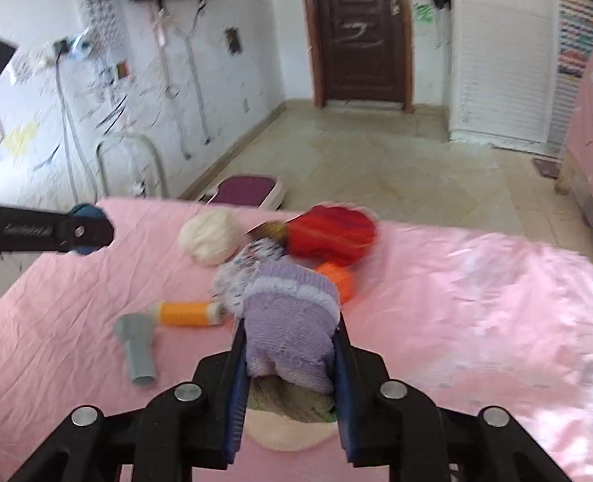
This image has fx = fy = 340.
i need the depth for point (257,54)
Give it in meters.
approx. 2.362 m
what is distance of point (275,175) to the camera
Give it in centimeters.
approx. 201.4 cm
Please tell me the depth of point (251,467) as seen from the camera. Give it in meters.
approx. 0.156 m
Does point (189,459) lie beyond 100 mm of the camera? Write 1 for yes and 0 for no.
0
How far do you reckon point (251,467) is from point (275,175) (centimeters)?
approx. 193.0 cm
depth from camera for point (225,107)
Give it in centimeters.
approx. 207.2 cm
